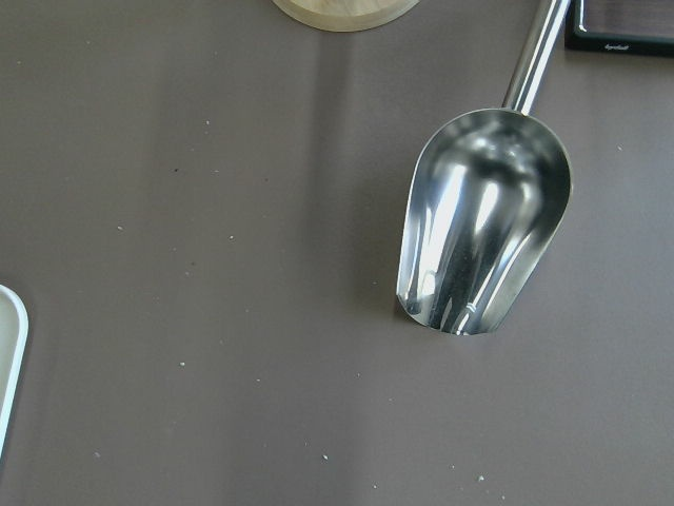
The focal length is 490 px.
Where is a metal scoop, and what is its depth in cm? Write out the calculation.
Pixel: (484, 221)
Edges: (426, 143), (571, 185)
Span in the image = √((571 − 426)² + (185 − 143)²) = 151 px
Real span ≈ 9.2 cm
Distance from the camera = focal length × real span ÷ span in the image = 490 × 9.2 ÷ 151 = 29.9 cm
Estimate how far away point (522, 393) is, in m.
0.322
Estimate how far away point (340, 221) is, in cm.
35.0
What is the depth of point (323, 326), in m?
0.339
